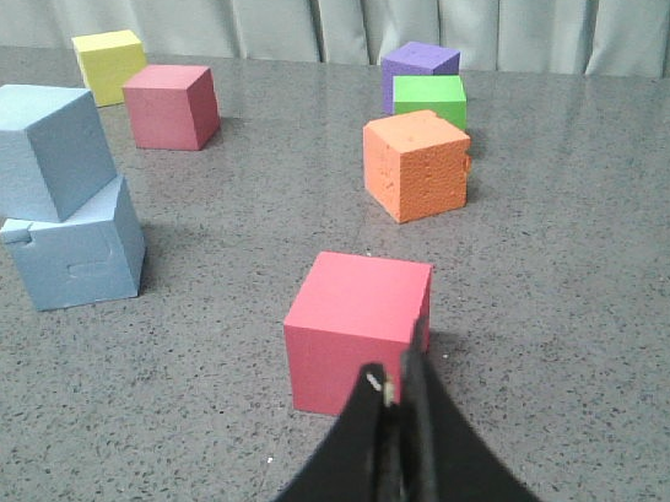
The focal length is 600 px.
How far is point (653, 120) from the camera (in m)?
0.62
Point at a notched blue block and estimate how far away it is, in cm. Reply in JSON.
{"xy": [84, 259], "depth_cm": 37.0}
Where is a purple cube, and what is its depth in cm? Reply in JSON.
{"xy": [412, 59], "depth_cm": 60.1}
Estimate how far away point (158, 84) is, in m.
0.55
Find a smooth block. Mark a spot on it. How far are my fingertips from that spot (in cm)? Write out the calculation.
Where the fingertips would meet: pixel (401, 408), depth ≈ 11.7 cm
Smooth block: pixel (55, 161), depth ≈ 34.7 cm
Ahead = object depth - fingertip depth = 34.7 - 11.7 = 23.0 cm
Right of the fingertips ≈ -19.1 cm
Down from the fingertips ≈ -7.8 cm
Distance = √(ahead² + right² + down²) = √(23.0² + (-19.1)² + (-7.8)²) = 30.9 cm
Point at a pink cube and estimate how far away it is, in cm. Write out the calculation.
Pixel: (171, 97)
Edge pixels: (127, 107), (216, 107)
Size in the image = 216 - 127 = 89 px
Physical size ≈ 8.2 cm
Distance from the camera = focal length × physical size / size in the image = 600 × 8.2 / 89 = 55.3 cm
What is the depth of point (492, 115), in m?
0.64
